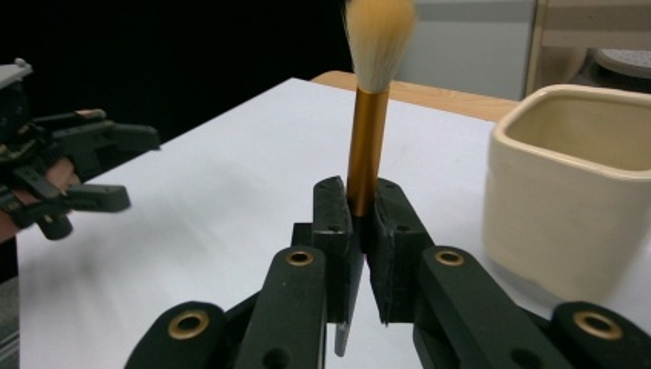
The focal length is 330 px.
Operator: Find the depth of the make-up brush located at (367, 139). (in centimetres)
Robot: 8.5 centimetres
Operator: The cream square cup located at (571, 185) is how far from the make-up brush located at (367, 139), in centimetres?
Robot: 13.3 centimetres
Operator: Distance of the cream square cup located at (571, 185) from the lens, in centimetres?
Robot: 16.0 centimetres
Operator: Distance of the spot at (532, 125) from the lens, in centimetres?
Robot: 22.0 centimetres
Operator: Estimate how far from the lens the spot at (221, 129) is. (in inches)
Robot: 21.6 inches
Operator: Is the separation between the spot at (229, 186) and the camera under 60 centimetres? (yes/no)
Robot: yes
